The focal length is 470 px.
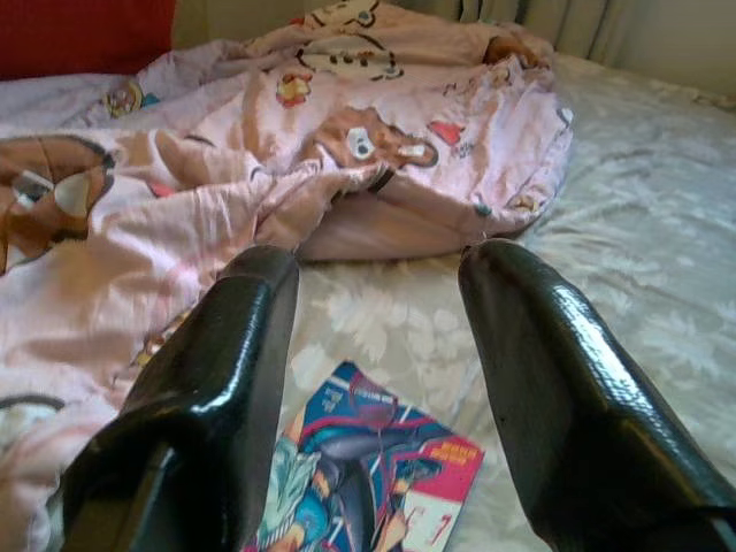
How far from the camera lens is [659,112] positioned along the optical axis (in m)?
1.010

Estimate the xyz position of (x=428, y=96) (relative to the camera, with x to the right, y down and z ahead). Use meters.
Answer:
(0.115, -0.332, 0.866)

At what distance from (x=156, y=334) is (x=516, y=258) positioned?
1.304 ft

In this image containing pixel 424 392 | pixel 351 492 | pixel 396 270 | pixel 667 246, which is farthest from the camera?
pixel 667 246

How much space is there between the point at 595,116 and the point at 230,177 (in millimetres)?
784

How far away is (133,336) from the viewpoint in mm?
400

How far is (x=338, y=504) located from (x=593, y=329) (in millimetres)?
325

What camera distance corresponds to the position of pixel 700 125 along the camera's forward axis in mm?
977

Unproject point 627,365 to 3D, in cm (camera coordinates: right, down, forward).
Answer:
(3.4, 1.2, 6.1)

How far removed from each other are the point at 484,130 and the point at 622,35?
2.375 feet

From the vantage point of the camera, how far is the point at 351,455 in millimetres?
367

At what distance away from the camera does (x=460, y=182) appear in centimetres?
66.6

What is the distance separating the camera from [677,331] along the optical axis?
533mm

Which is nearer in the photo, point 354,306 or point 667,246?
point 354,306

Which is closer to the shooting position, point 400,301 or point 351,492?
point 351,492

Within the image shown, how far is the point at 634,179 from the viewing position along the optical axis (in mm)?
783

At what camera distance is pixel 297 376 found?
41.6 cm

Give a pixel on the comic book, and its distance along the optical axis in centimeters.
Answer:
(368, 472), 36.1 centimeters
